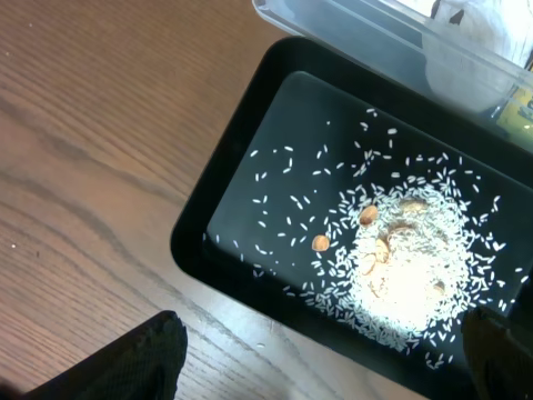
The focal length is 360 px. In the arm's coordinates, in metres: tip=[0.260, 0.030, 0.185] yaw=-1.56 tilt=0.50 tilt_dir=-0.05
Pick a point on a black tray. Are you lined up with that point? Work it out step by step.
Black tray: at (311, 89)
Going straight down, the gripper lands at: (311, 253)
Error right in the picture: about -0.001 m
Error up in the picture: about 0.132 m
Picture right, in the arm's axes = (cos(yaw), sin(yaw)) = (cos(-1.56), sin(-1.56)) = (0.011, -1.000)
Picture up, in the arm's axes = (-sin(yaw), cos(yaw)) = (1.000, 0.011)
Move = error right * picture right + error up * picture up = -0.001 * (0.011, -1.000) + 0.132 * (1.000, 0.011) = (0.132, 0.002) m
New position = tip + move = (0.260, 0.030) + (0.132, 0.002) = (0.392, 0.032) m
Distance to move = sqrt(0.132^2 + 0.002^2) = 0.132 m
Lined up (within 0.02 m)? 0.132 >= 0.02, so no
